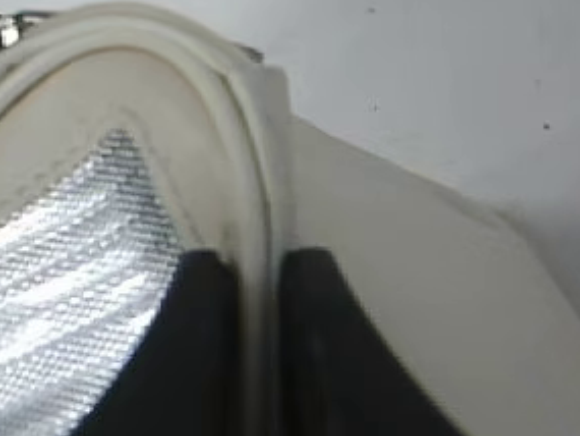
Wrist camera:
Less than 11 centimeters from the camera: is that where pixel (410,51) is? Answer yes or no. No.
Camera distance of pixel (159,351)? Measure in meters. Approximately 0.094 meters.
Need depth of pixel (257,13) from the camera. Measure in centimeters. Approximately 27.4 centimeters.
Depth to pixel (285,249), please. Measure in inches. Approximately 4.5 inches.
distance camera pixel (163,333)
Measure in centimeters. Approximately 9.7 centimeters.
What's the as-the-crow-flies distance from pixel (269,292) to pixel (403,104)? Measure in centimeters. Approximately 14.7 centimeters.
